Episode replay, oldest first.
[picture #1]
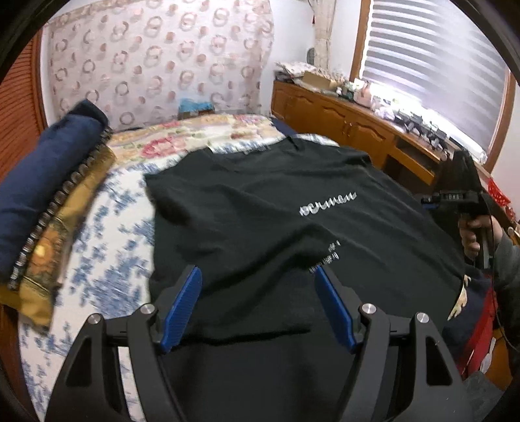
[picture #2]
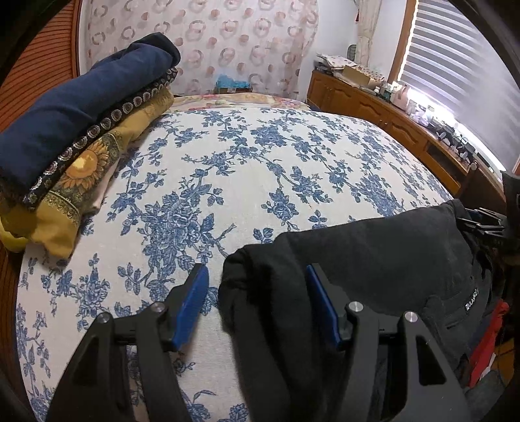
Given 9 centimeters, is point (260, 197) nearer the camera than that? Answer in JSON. {"result": false}
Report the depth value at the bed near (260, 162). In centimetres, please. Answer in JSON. {"result_cm": 21.9}
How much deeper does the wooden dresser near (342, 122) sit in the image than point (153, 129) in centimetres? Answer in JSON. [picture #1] {"result_cm": 27.5}
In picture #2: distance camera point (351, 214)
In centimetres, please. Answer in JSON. {"result_cm": 18.6}
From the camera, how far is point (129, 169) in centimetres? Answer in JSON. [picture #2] {"result_cm": 18.6}
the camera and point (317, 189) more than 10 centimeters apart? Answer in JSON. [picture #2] {"result": true}
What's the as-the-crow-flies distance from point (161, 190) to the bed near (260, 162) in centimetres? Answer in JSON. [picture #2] {"result_cm": 11.1}
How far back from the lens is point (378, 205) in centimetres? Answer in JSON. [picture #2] {"result_cm": 20.4}
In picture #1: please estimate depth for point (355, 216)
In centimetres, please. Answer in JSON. {"result_cm": 26.2}
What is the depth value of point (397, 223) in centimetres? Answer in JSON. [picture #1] {"result_cm": 25.8}
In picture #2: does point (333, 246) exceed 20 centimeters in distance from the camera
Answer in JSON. {"result": false}
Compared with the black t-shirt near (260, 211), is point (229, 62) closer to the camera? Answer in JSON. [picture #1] {"result": false}
